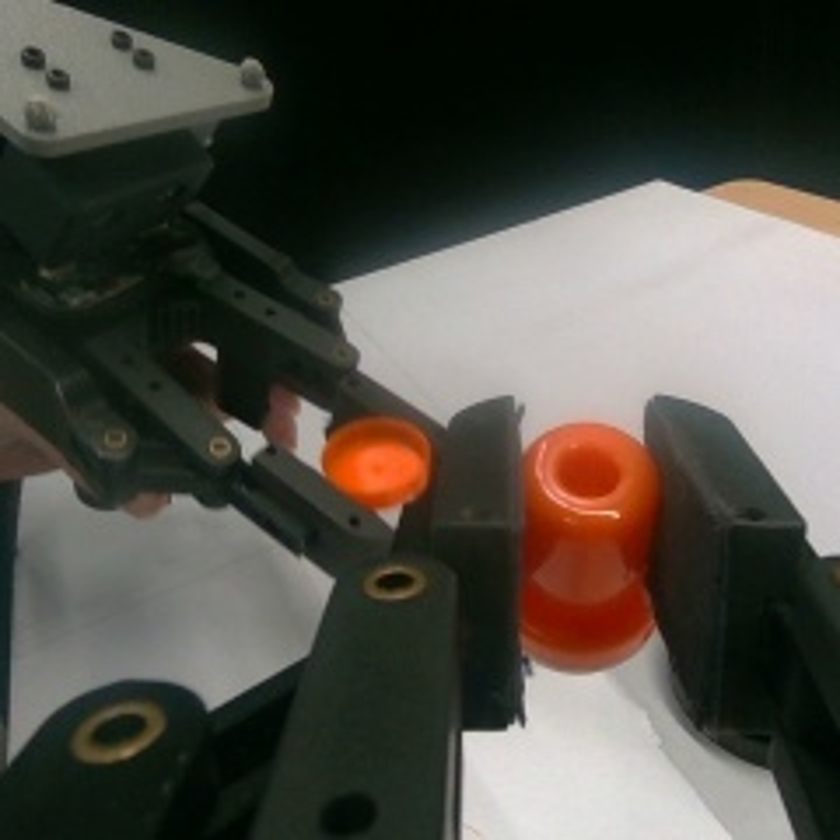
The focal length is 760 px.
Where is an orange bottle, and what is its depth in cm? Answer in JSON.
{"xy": [586, 540], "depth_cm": 9.1}
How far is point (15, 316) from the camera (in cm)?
17.6
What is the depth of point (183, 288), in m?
0.205
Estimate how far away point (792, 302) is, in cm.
42.9
